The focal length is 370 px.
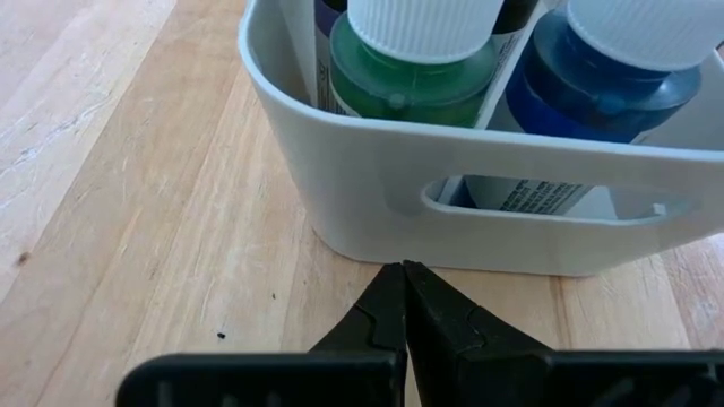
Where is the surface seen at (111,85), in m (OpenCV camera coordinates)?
(-0.123, -0.059, 0.176)

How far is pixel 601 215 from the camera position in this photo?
0.487 ft

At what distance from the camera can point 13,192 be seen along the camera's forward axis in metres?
0.145

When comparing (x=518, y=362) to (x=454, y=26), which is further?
(x=454, y=26)

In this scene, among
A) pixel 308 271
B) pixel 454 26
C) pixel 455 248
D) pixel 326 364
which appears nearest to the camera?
pixel 326 364

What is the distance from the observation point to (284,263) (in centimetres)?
13.9

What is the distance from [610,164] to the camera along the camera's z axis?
0.227 ft

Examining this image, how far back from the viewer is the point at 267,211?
149mm

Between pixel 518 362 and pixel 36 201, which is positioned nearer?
pixel 518 362

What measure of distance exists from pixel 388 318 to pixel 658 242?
0.089 meters

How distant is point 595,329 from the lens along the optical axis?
0.136 meters

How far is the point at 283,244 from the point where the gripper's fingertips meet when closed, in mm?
53

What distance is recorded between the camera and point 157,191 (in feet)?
0.492

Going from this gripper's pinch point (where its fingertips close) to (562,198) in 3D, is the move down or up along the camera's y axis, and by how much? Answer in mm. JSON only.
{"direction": "up", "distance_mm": 22}

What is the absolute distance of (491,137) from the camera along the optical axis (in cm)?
6.5

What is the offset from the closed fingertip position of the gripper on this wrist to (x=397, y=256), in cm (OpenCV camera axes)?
(0.1, -0.2, 1.9)

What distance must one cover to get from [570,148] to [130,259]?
0.146 metres

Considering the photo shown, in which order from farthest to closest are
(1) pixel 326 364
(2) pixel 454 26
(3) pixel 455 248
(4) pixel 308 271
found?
(4) pixel 308 271 > (3) pixel 455 248 > (2) pixel 454 26 > (1) pixel 326 364

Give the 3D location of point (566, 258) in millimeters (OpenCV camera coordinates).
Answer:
(67, 17, 121)

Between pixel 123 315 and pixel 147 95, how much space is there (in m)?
0.106

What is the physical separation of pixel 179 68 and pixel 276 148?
7.3 cm

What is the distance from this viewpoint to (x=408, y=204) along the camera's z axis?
9.0cm

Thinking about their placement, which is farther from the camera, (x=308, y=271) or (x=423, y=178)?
(x=308, y=271)

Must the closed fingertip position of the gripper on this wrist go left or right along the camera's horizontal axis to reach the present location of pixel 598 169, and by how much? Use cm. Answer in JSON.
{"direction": "right", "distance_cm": 3.5}

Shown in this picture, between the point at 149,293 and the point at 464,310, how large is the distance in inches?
4.44

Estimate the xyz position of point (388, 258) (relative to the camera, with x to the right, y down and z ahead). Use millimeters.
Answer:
(8, 18, 132)

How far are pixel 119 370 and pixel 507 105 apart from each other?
0.142 meters
